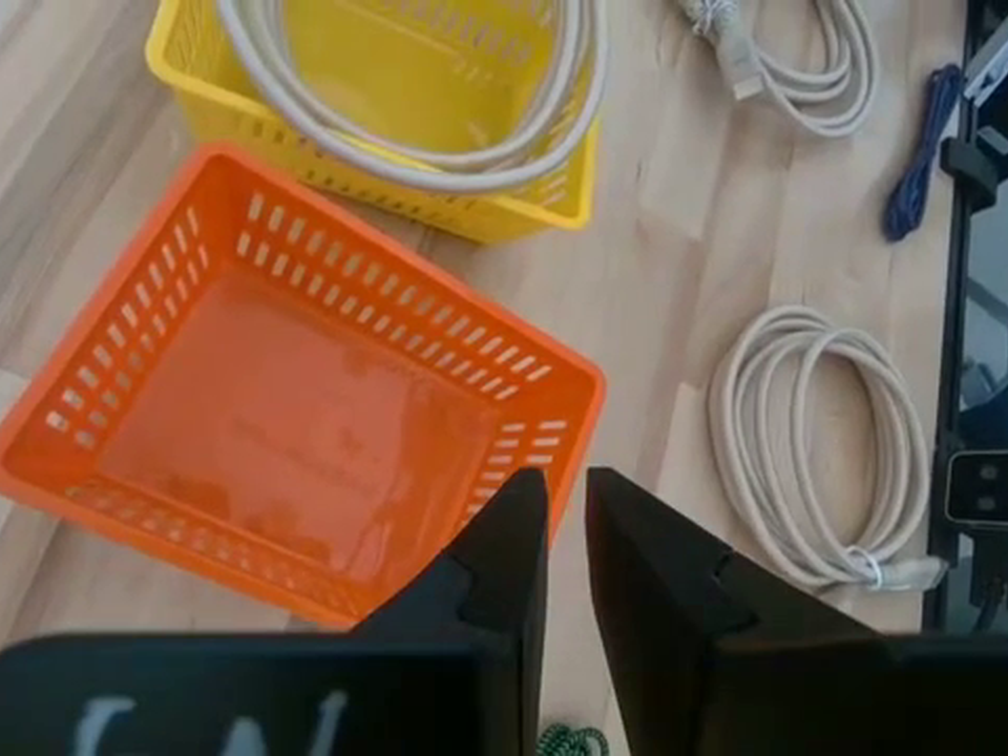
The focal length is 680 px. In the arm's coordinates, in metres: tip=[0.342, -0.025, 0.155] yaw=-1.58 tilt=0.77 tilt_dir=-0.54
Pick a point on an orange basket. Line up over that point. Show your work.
Orange basket: at (288, 402)
Where the gripper would land: (346, 552)
Gap right in the picture ≈ -0.025 m
Gap up in the picture ≈ 0.053 m
Picture right, in the arm's axes = (cos(yaw), sin(yaw)) = (cos(-1.58), sin(-1.58)) = (-0.009, -1.000)
Picture up, in the arm's axes = (-sin(yaw), cos(yaw)) = (1.000, -0.009)
Move = gap right × picture right + gap up × picture up = -0.025 × (-0.009, -1.000) + 0.053 × (1.000, -0.009) = (0.053, 0.025) m
New position = tip + move = (0.342, -0.025) + (0.053, 0.025) = (0.395, 0.000) m
Length of the move = √(0.053² + 0.025²) = 0.059 m
Lined up already (within 0.02 m)? 0.059 ≥ 0.02, so no
